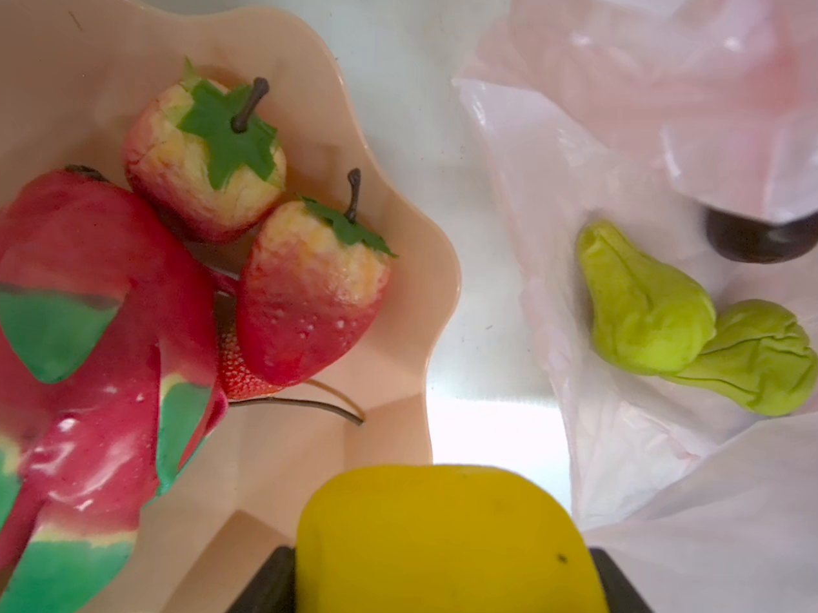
Query: Compare the depth of the dark purple fruit at (748, 240) and the strawberry at (313, 283). Which is farther? Reply in plain English.
Result: In terms of distance to the camera, between the dark purple fruit at (748, 240) and the strawberry at (313, 283) the larger belongs to the dark purple fruit.
Query: Width across the strawberry at (313, 283), please. Reply in plain English.
Result: The strawberry at (313, 283) is approximately 6.5 centimetres in width.
